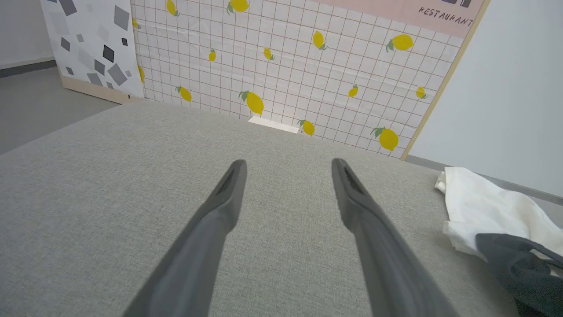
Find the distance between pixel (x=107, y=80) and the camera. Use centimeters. It's roughly 102.8 cm from the lens.
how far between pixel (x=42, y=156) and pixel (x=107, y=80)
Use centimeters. About 98.3 cm apart.
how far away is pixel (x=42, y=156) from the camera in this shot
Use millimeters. About 271 mm.
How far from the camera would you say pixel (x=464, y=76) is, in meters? Looks like 0.827 m.
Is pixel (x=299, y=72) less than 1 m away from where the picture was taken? yes
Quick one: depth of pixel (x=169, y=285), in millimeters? Maybe 55 mm.
